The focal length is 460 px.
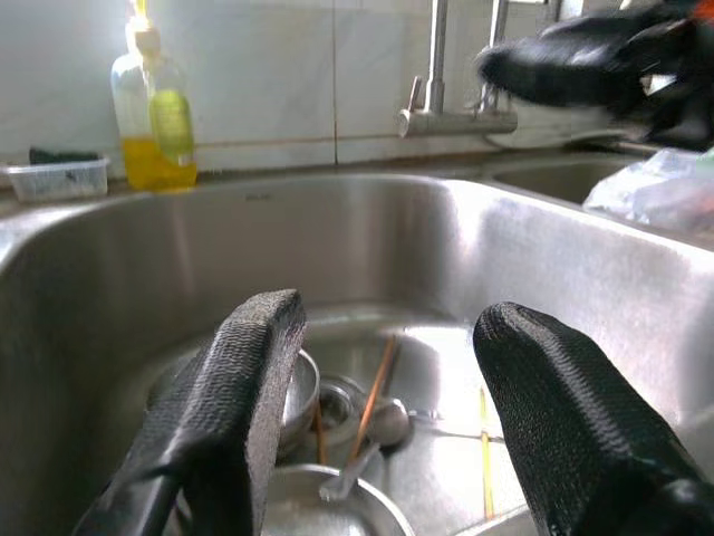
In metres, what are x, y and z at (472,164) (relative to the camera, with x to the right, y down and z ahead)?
(0.149, -0.137, 0.616)

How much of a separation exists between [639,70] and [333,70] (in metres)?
0.451

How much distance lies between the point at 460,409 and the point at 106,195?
41.4cm

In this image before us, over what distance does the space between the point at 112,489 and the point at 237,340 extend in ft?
0.082

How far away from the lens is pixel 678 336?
13.20 inches

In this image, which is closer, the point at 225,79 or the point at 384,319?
the point at 225,79

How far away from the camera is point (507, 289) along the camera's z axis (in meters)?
0.485

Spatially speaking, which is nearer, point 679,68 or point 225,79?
point 679,68

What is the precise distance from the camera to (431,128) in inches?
20.53

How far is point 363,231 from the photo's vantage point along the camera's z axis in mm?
558

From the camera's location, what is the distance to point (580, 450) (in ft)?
0.205

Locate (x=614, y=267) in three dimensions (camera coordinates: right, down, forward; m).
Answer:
(0.211, 0.002, 0.379)

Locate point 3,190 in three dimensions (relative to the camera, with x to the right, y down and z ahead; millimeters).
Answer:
(-336, -70, 422)

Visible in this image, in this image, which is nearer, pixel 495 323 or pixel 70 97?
pixel 495 323

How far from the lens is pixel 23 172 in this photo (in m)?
0.395

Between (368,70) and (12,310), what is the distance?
470 mm

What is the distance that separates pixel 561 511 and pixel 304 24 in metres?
0.573

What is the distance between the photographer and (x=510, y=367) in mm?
87

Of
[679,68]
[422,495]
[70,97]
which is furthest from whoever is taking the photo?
[70,97]

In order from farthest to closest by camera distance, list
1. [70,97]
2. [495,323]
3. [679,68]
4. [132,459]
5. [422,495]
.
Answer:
1. [70,97]
2. [422,495]
3. [679,68]
4. [495,323]
5. [132,459]

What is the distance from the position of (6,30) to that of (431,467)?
0.559m

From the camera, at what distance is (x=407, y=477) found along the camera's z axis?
1.285 feet

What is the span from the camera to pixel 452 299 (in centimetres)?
54.5
